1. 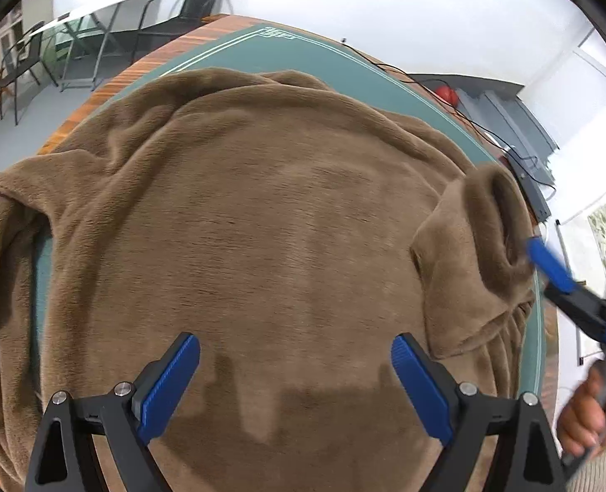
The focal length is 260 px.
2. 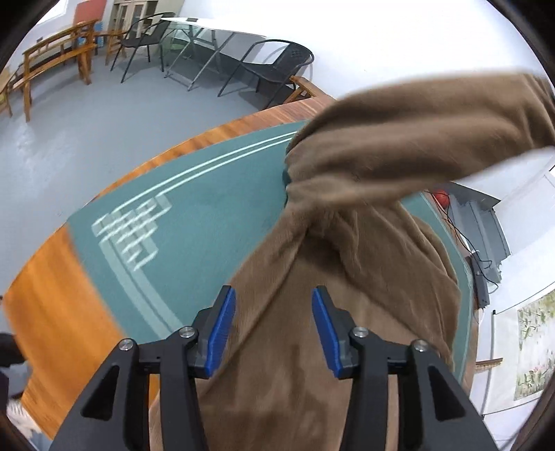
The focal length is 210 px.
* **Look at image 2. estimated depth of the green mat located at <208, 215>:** 20.8 centimetres
